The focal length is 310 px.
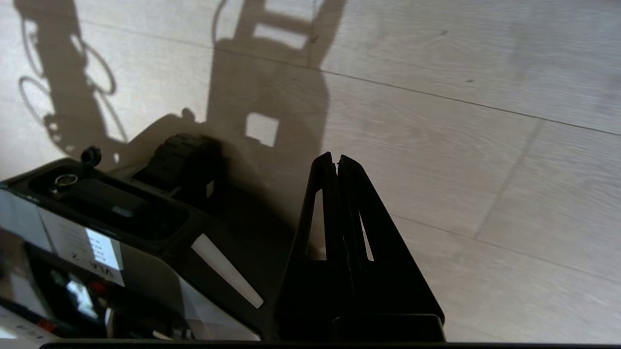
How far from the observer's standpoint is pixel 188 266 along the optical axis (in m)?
0.322

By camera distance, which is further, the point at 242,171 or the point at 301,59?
the point at 242,171

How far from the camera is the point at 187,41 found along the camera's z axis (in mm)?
457

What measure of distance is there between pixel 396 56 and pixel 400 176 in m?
0.169

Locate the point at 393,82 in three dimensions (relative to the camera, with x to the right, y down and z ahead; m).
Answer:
(0.101, -0.115, 0.392)

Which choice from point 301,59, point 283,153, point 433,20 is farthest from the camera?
point 283,153

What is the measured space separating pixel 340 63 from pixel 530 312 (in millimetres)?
501

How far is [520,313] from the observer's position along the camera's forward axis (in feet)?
1.680

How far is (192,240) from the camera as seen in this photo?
0.340 meters

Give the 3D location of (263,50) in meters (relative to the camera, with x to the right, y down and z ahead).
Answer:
(-0.067, -0.169, 0.426)

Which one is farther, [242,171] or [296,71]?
[242,171]

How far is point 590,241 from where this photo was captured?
0.412m

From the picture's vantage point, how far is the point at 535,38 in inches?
12.67

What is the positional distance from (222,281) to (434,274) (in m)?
0.362

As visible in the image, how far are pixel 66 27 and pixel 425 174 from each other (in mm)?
624

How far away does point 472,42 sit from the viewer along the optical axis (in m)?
0.342

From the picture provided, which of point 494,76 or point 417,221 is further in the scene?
point 417,221

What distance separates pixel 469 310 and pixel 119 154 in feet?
2.418

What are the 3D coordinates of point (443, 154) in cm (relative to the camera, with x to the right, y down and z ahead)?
(17.6, -2.6, 41.8)

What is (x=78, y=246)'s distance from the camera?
0.355 m

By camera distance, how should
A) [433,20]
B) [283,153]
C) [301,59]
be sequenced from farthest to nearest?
[283,153], [301,59], [433,20]

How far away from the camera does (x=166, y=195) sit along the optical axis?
395mm

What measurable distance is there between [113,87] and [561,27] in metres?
0.649
